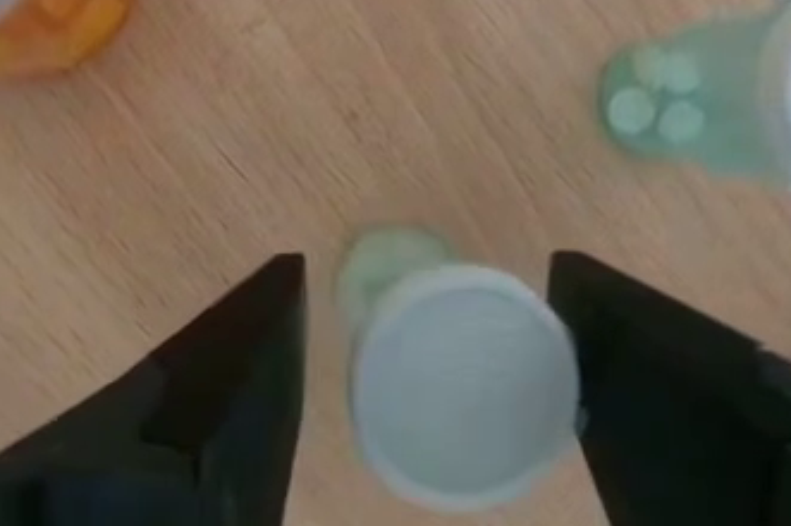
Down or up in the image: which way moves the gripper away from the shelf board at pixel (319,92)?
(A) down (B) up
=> A
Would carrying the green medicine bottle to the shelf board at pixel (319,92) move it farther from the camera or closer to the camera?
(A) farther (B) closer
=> A
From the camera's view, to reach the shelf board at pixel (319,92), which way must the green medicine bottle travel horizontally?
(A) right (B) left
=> B
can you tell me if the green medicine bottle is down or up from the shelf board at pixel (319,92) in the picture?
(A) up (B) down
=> B
